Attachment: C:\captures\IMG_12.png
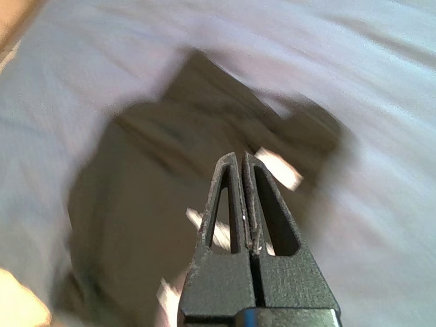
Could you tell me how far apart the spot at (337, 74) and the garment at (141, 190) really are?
Just about 28.2 centimetres.
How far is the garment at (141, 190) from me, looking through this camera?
Looks like 32.5 centimetres.
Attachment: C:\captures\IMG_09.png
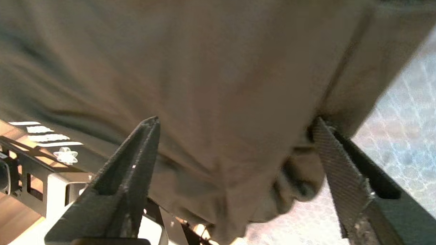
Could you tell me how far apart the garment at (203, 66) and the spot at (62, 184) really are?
I'd say 50.8 centimetres.
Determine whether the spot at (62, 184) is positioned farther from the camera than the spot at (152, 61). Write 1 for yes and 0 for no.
1
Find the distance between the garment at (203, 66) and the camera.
That's 12.3 centimetres.
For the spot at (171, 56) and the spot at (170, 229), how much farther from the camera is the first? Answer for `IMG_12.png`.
Just about 8.3 centimetres.
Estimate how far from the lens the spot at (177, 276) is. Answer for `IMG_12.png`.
Estimated at 29.5 centimetres.
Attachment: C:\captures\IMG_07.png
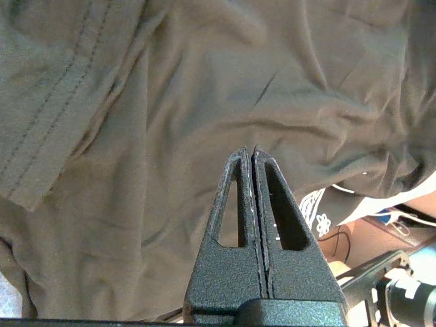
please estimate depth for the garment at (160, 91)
About 16.6 centimetres from the camera.
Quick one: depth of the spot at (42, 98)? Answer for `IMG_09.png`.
Close to 18.7 centimetres.
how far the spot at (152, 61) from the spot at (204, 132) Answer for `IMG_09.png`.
About 5.3 centimetres, straight-line.
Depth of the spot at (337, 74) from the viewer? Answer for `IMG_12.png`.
It's 37.4 centimetres away.
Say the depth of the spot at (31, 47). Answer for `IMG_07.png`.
Looks like 12.7 centimetres.
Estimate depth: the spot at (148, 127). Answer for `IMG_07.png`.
Close to 16.7 centimetres.
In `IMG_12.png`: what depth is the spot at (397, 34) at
That's 38.0 centimetres.
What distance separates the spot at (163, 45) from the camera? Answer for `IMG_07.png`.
About 16.0 centimetres from the camera.
